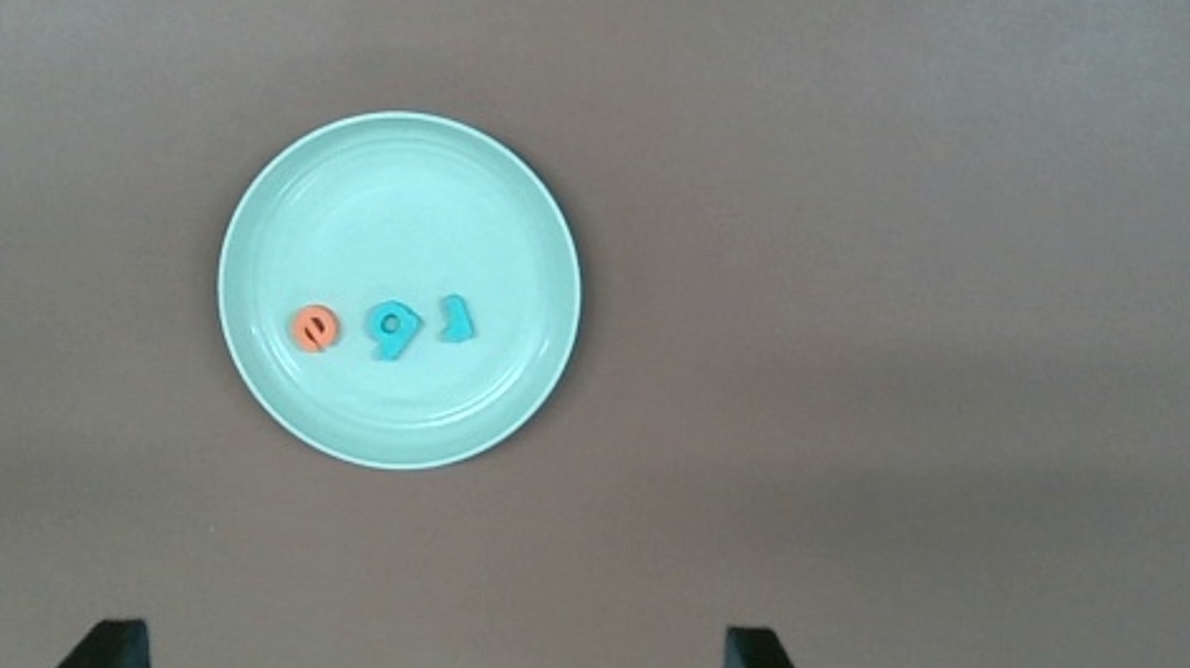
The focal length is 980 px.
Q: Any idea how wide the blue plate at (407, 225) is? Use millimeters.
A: I'd put it at 199 millimeters.
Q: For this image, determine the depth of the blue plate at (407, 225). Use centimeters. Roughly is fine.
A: 55 centimeters, roughly.
